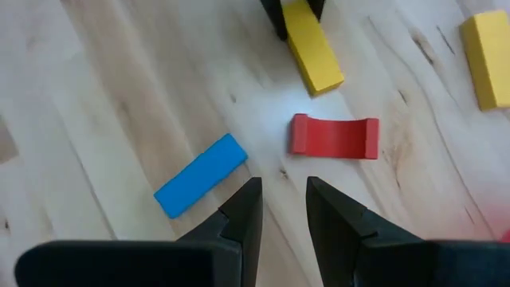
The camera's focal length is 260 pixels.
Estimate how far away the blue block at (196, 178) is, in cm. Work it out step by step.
True span ≈ 7.5 cm
Opposite edges: (162, 207), (238, 145)
Apparent span = sqrt((238 - 162)^2 + (207 - 145)^2) = 98 px
Depth = focal length * true span / apparent span = 260 * 7.5 / 98 = 19.9 cm
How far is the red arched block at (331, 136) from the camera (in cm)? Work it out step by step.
True span ≈ 6.2 cm
Opposite edges: (291, 134), (378, 139)
Apparent span = sqrt((378 - 291)^2 + (139 - 134)^2) = 87 px
Depth = focal length * true span / apparent span = 260 * 6.2 / 87 = 18.5 cm
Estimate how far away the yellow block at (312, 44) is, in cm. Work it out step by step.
True span ≈ 2.8 cm
Opposite edges: (293, 53), (326, 39)
Apparent span = sqrt((326 - 293)^2 + (53 - 39)^2) = 36 px
Depth = focal length * true span / apparent span = 260 * 2.8 / 36 = 20.2 cm
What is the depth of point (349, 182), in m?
0.210
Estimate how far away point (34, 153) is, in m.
0.217
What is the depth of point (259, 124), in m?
0.215
